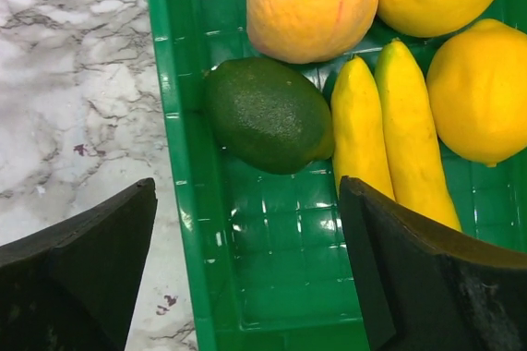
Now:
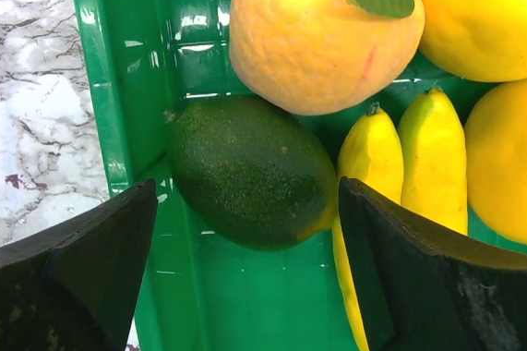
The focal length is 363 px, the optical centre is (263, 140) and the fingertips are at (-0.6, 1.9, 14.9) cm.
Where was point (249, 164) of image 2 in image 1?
[264, 92]
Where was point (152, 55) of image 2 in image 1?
[191, 38]
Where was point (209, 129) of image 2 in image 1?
[235, 72]
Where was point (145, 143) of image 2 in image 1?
[189, 95]
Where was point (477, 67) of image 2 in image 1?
[422, 21]
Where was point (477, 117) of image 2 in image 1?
[432, 66]
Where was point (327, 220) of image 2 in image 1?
[326, 145]
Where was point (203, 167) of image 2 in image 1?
[231, 97]
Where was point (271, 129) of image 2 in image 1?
[279, 70]
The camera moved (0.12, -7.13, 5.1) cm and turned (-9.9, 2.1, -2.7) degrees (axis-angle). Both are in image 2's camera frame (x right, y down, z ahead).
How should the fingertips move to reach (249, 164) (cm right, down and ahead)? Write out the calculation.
Same point in image 1: (264, 92)
Lens distortion: small
With the camera's turn undone = (264, 92) rotated by (9.9, -2.1, 2.7) degrees = (254, 26)
Shift in y = 26 − 164 = -138 px
Pixels from centre = 26 − 140 = -114 px
Depth = (focal length × move down − pixels from centre × move ahead) ÷ shift = (363 × (-7.13) − (-114) × 5.1) ÷ (-138) = (-2588.19 − (-581.4)) ÷ (-138) = -2006.79 ÷ (-138) = 14.5 cm
Right of the camera = (x − centre x) × depth ÷ focal length = (249 − 263) × 14.5 ÷ 363 = -0.6 cm
Down from the camera = (y − centre y) × depth ÷ focal length = (164 − 140) × 14.5 ÷ 363 = 1.0 cm
From the fingertips = (right, down, depth) − fingertips = (-0.6, 1.0, 14.5) − (-0.6, 1.9, 14.9) = (0.0, -0.9, -0.4) cm
Is that point where the fingertips would close? maybe
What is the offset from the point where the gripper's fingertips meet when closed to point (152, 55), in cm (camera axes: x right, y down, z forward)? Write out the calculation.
Same point in image 1: (191, 38)
Lens distortion: small
With the camera's turn undone = (191, 38) rotated by (9.9, -2.1, 2.7) degrees = (178, -39)
Shift in y = -39 − 55 = -94 px
Pixels from centre = -39 − 140 = -179 px
Depth = (focal length × move down − pixels from centre × move ahead) ÷ shift = (363 × (-7.13) − (-179) × 5.1) ÷ (-94) = (-2588.19 − (-912.9)) ÷ (-94) = -1675.29 ÷ (-94) = 17.8 cm
Right of the camera = (x − centre x) × depth ÷ focal length = (152 − 263) × 17.8 ÷ 363 = -5.4 cm
Down from the camera = (y − centre y) × depth ÷ focal length = (55 − 140) × 17.8 ÷ 363 = -4.2 cm
From the fingertips = (right, down, depth) − fingertips = (-5.4, -4.2, 17.8) − (-0.6, 1.9, 14.9) = (-4.8, -6.1, 2.9) cm
Is that point where the fingertips would close? no
